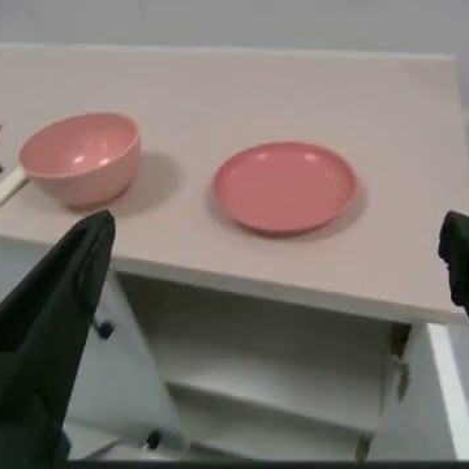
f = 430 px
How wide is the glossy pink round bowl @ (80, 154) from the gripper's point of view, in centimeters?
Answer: That'd be about 14.2 centimeters.
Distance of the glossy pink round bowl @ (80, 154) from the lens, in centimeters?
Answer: Depth: 56.1 centimeters.
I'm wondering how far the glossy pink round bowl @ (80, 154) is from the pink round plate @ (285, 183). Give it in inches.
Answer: Estimated: 10.8 inches.
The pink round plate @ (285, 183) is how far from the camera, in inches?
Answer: Roughly 20.6 inches.
